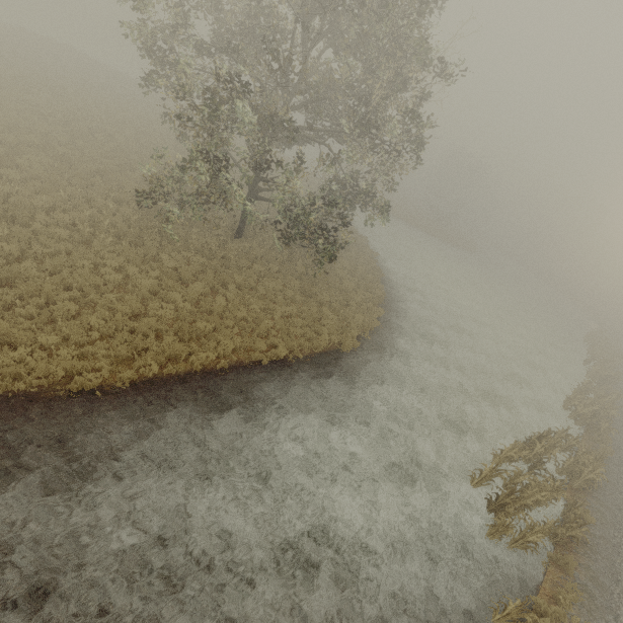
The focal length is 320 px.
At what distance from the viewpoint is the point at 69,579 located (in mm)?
6264

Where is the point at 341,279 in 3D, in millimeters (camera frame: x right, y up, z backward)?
(2078, 2175, -21883)

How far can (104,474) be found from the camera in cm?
780

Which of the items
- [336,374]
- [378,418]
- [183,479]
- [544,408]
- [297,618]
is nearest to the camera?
[297,618]

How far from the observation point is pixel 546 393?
2332cm

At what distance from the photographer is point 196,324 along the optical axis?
12.4 meters

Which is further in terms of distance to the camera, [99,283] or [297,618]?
[99,283]

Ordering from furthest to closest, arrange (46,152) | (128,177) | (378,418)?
(128,177) → (46,152) → (378,418)

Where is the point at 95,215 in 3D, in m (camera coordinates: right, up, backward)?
(-9.93, 4.43, -14.97)

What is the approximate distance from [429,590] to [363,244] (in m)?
25.1

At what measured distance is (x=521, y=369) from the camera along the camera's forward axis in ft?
81.2

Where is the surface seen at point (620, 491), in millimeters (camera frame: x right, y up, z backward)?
(15135, -8832, -15826)

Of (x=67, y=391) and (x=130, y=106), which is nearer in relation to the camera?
(x=67, y=391)

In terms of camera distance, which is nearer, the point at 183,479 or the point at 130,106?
the point at 183,479

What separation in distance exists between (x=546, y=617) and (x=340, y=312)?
1342cm

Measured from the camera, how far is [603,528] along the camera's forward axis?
1326cm

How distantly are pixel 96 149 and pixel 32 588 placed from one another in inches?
921

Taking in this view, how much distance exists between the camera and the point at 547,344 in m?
32.9

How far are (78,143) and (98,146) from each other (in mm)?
1236

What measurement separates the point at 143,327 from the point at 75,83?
32179mm

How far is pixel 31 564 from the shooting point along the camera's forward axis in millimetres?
6199
